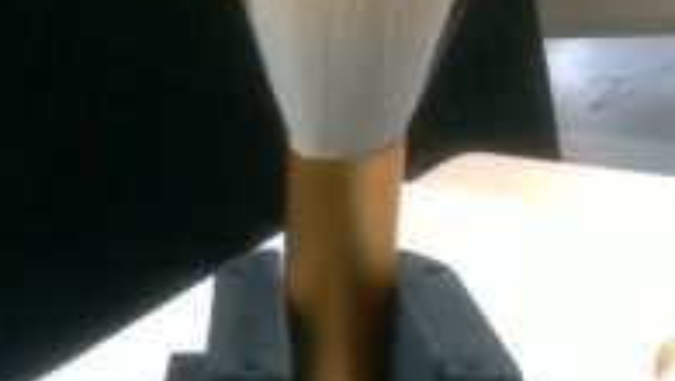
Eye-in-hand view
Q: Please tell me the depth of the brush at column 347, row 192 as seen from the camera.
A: 3.4 inches.
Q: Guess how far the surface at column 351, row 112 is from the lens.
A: 3.3 inches.
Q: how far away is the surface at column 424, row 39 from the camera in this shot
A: 3.3 inches.
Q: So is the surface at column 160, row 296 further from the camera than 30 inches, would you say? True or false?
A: True.
